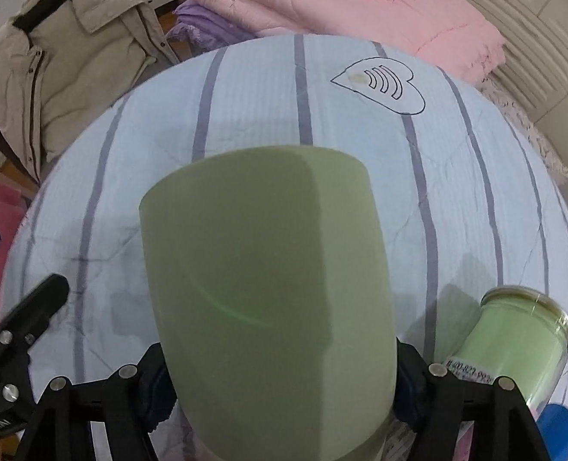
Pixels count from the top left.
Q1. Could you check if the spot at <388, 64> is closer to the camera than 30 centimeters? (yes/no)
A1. Yes.

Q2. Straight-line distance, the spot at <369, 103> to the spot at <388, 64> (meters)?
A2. 0.062 meters.

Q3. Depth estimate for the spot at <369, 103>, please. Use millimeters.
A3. 176 millimeters.

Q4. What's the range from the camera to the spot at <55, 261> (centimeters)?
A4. 13.6 centimeters.

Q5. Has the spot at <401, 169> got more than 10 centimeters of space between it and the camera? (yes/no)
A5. Yes.

